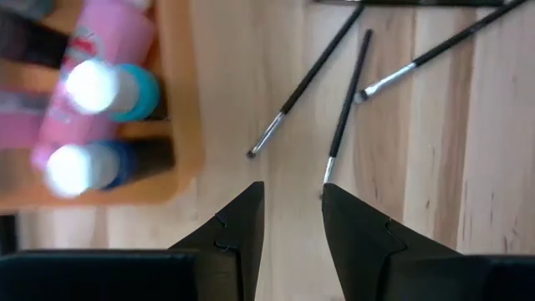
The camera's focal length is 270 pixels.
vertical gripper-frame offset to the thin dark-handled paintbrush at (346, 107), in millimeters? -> up 15mm
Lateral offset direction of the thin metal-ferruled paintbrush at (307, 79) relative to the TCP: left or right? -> right
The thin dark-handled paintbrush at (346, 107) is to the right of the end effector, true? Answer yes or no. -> yes
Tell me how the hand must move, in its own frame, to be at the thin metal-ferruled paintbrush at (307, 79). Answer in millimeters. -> right 20mm, up 36mm and forward 129mm
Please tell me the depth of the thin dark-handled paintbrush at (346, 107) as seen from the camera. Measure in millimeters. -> roughly 218mm
